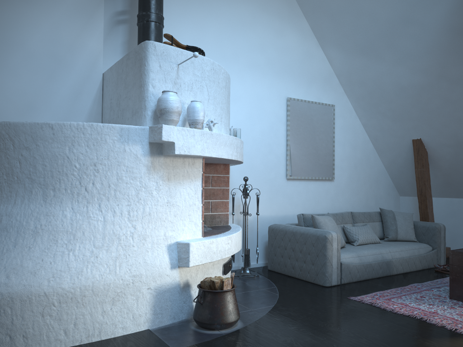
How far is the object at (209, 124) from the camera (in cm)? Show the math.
Edge pixels: (202, 129), (217, 122)
Physical size ≈ 14.6 cm
Size in pixels = sqrt((217 - 202)^2 + (129 - 122)^2) = 17 px
Focal length ≈ 400 px
Depth = focal length * physical size / size in pixels = 400 * 14.6 / 17 = 343.5 cm
